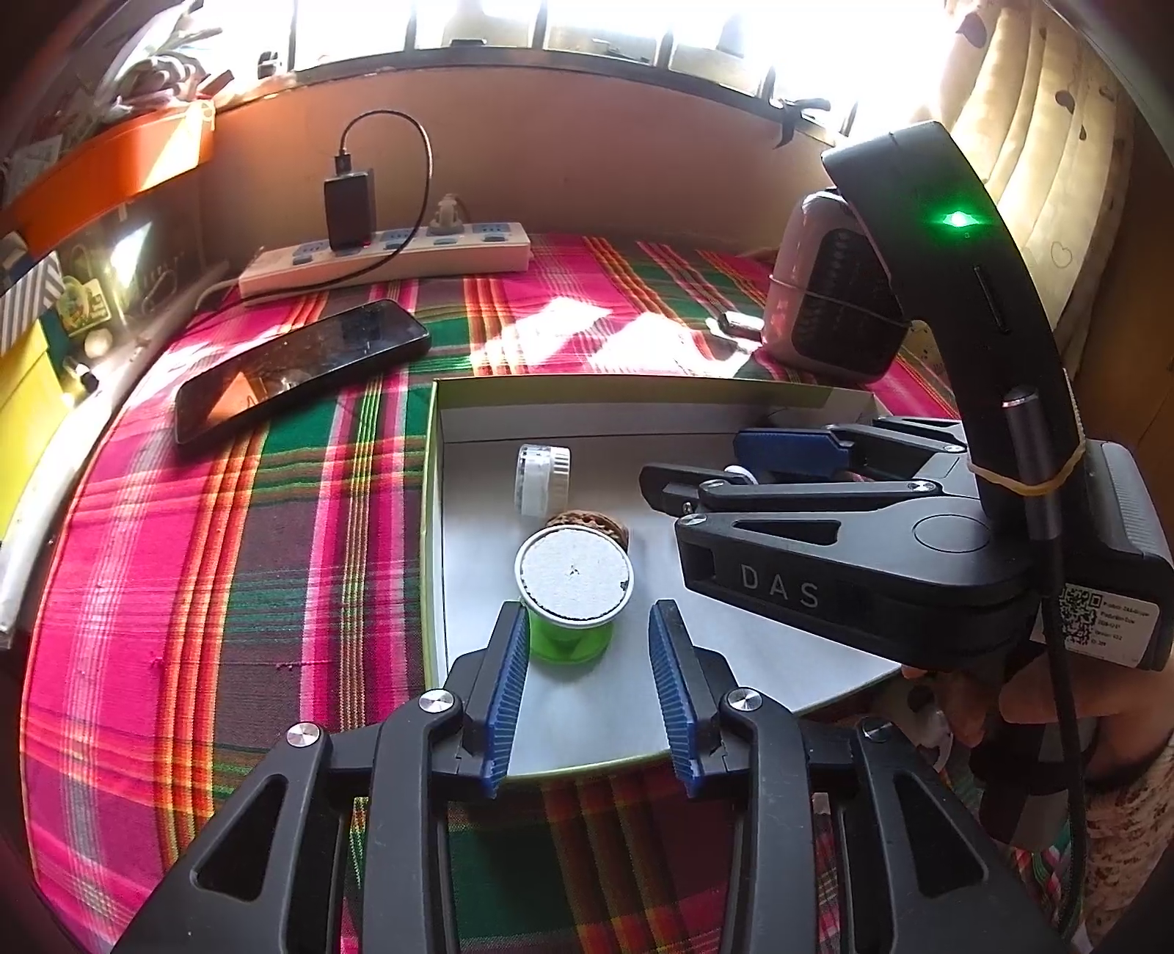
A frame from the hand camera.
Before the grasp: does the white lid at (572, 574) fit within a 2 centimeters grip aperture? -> no
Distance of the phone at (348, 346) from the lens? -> 22.3 centimeters
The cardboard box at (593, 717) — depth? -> 12.9 centimeters
